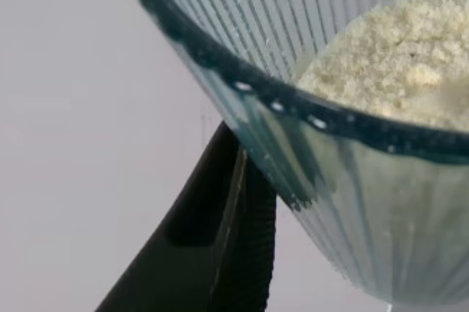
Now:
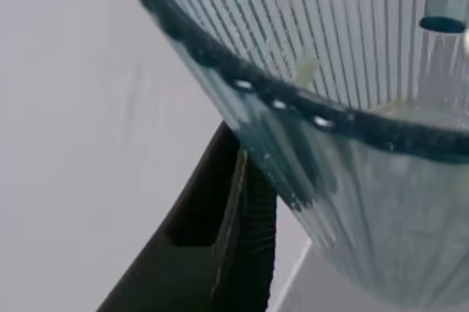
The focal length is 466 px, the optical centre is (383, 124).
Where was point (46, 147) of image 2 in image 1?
[139, 205]
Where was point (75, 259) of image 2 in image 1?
hidden
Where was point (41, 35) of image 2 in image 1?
[108, 104]
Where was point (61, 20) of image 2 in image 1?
[122, 86]
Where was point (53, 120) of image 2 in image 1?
[139, 179]
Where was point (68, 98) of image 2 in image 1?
[146, 156]
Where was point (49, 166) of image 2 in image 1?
[146, 221]
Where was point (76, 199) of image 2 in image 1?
hidden
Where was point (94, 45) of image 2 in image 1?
[156, 102]
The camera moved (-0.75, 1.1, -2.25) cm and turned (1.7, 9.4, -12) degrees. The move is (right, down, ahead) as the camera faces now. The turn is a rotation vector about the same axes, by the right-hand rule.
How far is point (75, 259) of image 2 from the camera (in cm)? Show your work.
In image 1: hidden, so can't triangulate
Depth by eye ≈ 46.9 cm
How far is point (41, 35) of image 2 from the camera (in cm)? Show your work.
In image 1: (108, 104)
Lens distortion: too large to triangulate
Depth by eye ≈ 34.7 cm
